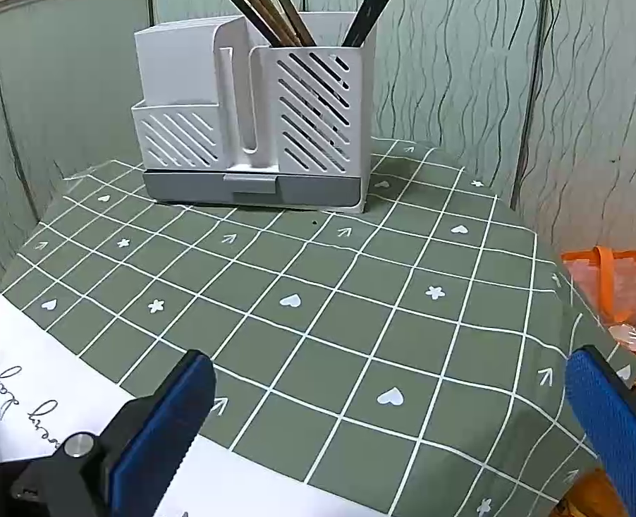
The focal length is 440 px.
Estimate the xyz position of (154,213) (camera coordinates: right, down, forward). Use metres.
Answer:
(-0.178, -0.046, 0.442)

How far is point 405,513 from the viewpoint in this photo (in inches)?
7.98

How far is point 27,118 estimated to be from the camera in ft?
2.390

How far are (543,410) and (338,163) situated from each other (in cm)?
27.1

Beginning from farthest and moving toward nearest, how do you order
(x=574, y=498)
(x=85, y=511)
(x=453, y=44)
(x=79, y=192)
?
(x=453, y=44) > (x=79, y=192) > (x=574, y=498) > (x=85, y=511)

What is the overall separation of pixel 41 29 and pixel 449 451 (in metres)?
0.988

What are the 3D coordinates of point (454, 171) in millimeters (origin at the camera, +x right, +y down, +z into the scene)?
(160, -103, 488)

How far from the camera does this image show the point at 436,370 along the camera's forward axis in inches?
10.58

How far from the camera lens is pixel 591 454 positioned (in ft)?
0.903

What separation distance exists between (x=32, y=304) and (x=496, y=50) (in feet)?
2.464

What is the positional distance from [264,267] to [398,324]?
12.3cm

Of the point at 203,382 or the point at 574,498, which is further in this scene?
the point at 574,498

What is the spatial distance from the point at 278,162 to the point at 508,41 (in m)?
0.494

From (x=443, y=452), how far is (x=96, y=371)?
23.9 centimetres

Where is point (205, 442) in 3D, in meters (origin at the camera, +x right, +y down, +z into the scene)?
(-0.070, 0.109, 0.237)

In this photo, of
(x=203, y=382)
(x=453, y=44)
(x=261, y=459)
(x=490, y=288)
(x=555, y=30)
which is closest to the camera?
(x=203, y=382)

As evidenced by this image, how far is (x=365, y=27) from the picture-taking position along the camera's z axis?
0.991 ft

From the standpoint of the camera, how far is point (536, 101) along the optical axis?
0.639 meters

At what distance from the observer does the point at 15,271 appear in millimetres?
371

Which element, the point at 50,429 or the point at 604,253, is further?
the point at 604,253

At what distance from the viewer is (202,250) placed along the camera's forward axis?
38.6cm

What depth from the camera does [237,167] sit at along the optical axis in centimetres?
42.2
